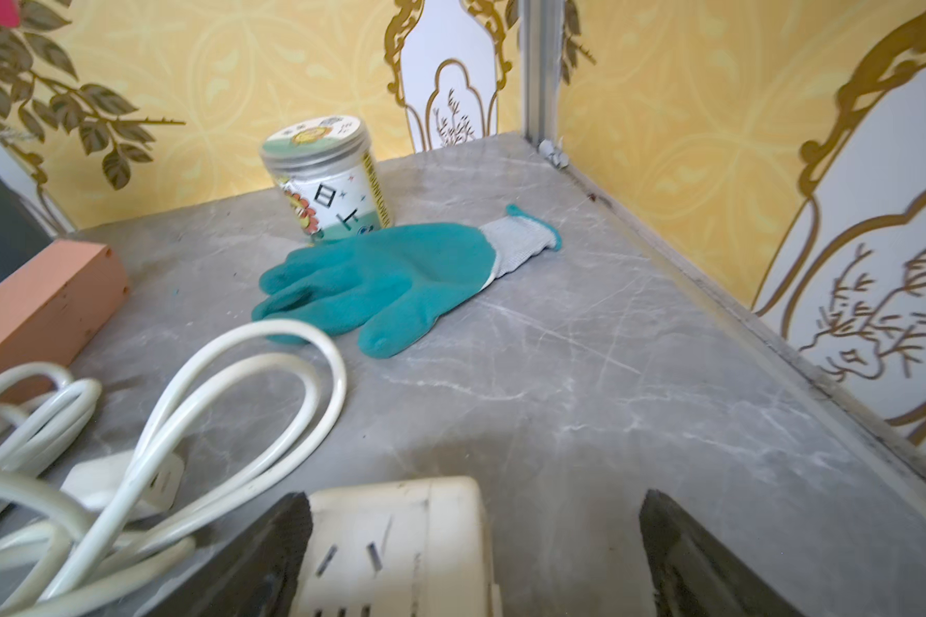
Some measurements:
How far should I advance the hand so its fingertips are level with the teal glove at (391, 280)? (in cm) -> 16.9 centimetres
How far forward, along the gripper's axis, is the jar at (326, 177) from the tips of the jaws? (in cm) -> 21.6 centimetres
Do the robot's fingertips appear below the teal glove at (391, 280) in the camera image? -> Yes
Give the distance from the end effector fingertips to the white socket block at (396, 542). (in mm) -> 25 millimetres
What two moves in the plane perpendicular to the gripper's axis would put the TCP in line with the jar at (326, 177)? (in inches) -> Left by 4.3 inches and up by 2.2 inches
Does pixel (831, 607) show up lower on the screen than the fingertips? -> Yes
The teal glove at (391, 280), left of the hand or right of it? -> Left
